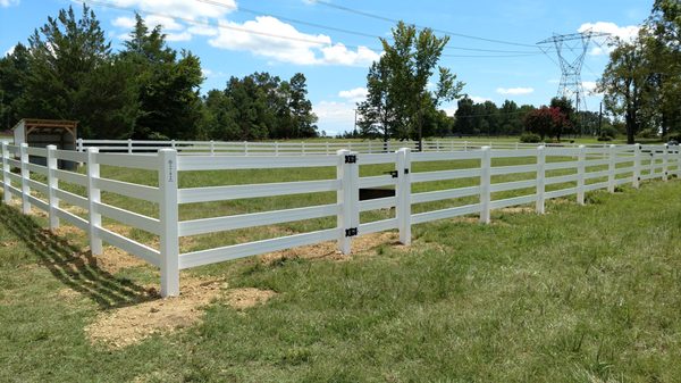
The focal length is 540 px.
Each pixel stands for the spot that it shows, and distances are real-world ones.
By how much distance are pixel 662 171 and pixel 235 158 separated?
16789mm

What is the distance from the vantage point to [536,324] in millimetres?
4047

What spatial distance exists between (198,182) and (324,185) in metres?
8.66

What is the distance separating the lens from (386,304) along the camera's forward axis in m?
4.61

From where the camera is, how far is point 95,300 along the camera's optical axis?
4.91 m

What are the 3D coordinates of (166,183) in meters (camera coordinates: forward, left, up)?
(4.88, 1.56, 0.07)

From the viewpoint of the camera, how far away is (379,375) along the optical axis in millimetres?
3314

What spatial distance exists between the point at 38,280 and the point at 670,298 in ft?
19.9

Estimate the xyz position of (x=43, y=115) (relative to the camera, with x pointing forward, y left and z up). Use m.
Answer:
(36.84, 20.14, 5.16)

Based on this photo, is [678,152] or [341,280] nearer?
[341,280]

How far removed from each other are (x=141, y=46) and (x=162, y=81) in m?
13.0

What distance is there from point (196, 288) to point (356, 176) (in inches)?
94.0

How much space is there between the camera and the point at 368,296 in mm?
4816

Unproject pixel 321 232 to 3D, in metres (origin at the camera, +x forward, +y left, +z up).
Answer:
(6.38, 0.22, -0.48)

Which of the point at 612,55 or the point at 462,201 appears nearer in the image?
the point at 462,201

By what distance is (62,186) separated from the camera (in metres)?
13.4

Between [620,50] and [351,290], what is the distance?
58.0 meters

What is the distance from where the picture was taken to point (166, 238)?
4902mm

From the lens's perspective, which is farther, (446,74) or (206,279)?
(446,74)

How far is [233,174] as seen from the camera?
55.5 feet

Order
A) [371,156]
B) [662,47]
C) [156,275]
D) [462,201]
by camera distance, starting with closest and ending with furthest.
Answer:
1. [156,275]
2. [371,156]
3. [462,201]
4. [662,47]

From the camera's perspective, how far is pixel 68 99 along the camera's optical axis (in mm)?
36312

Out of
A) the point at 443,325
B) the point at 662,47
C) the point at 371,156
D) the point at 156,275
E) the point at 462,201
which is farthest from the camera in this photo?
the point at 662,47
